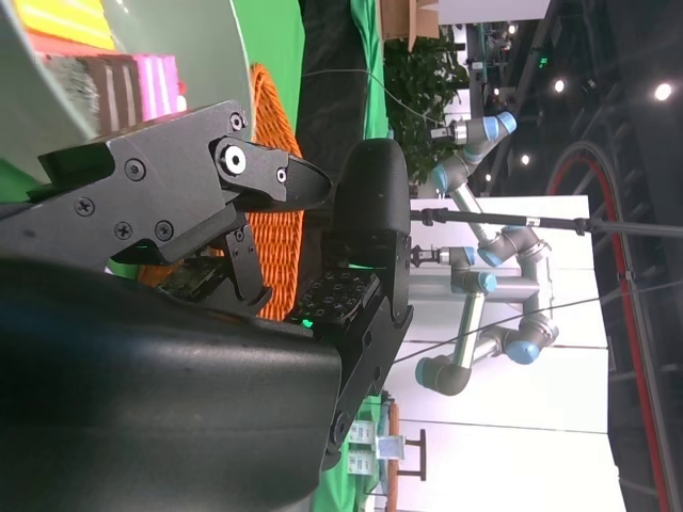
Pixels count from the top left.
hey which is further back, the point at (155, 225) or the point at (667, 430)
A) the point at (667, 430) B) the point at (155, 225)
A) the point at (667, 430)
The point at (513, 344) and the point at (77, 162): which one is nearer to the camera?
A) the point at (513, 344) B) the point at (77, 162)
B) the point at (77, 162)
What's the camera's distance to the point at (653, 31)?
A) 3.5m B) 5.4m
A) 3.5m
